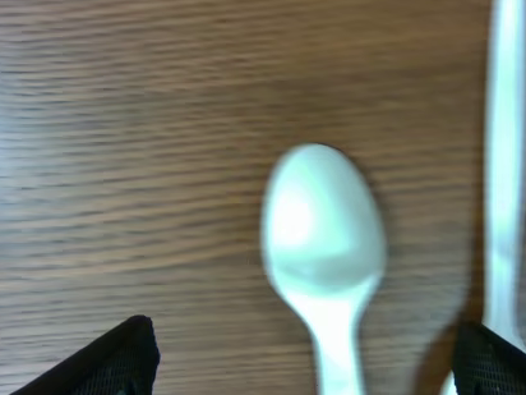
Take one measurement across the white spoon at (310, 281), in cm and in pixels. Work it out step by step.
Actual size: about 3.4 cm
Edge pixels: (270, 281), (379, 281)
Size in the image = 379 - 270 = 109 px
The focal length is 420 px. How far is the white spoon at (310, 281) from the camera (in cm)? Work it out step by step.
Distance from the camera = focal length * actual size / size in the image = 420 * 3.4 / 109 = 13.1 cm
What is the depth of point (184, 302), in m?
0.129
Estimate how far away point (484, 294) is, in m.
0.134
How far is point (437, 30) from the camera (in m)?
0.121
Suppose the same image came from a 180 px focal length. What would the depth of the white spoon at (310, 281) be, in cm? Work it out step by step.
Distance from the camera = focal length * actual size / size in the image = 180 * 3.4 / 109 = 5.6 cm
